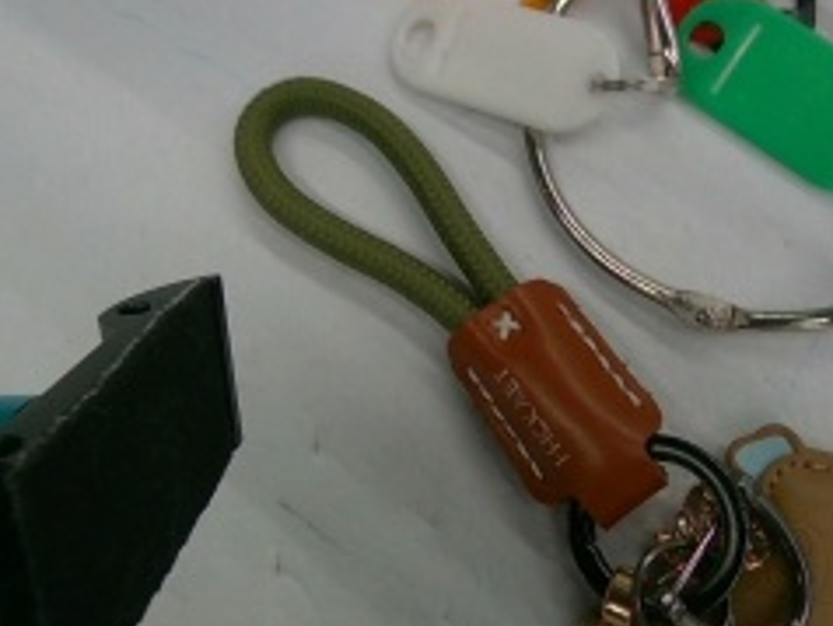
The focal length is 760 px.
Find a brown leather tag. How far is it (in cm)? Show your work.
Position in the image: (568, 410)
Edge pixels: (488, 309), (635, 505)
Apparent span = sqrt((635 - 488)**2 + (505 - 309)**2) = 245 px
True span ~ 3.8 cm
Depth = focal length * true span / apparent span = 760 * 3.8 / 245 = 11.8 cm
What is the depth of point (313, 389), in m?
0.14
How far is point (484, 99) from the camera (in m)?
0.15
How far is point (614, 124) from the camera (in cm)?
14.8
